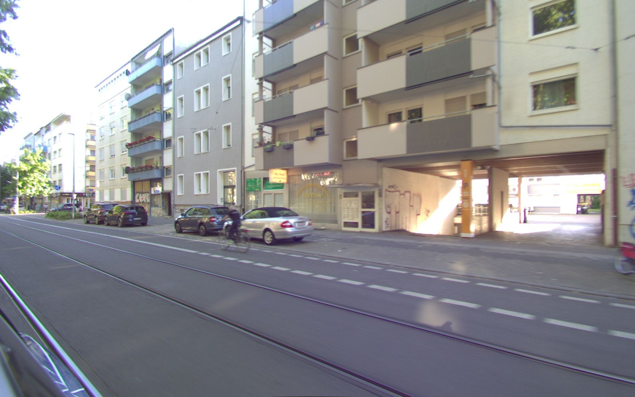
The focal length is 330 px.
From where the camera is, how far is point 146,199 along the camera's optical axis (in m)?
35.1

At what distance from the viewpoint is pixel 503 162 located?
50.8 ft

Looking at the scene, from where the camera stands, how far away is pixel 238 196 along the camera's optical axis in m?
23.8

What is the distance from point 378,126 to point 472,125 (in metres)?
3.94

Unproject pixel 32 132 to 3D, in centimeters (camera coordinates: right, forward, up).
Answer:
(-6495, 7650, 1468)

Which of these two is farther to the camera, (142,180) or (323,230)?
(142,180)

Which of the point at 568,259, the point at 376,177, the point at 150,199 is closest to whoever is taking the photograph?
the point at 568,259

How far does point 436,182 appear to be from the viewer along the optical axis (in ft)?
70.6

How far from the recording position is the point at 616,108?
10564 mm

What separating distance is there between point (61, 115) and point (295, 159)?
61396 millimetres

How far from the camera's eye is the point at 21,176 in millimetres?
54042

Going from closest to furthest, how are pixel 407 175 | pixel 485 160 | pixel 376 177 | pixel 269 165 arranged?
pixel 485 160 < pixel 376 177 < pixel 407 175 < pixel 269 165

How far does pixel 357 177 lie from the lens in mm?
17352

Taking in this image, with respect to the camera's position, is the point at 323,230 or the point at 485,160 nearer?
the point at 485,160

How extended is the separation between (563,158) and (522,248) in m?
6.23

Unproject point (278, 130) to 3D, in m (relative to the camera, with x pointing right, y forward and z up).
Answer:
(-2.21, 21.41, 4.20)

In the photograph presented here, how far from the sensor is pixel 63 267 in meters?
7.62

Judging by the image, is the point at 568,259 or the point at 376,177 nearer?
the point at 568,259

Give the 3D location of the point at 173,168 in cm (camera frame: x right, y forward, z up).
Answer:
(-1281, 3035, 254)

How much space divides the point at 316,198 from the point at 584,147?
12269mm

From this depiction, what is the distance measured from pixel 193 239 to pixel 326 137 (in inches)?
313

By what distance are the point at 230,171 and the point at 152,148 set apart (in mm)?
11459

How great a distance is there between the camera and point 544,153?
488 inches
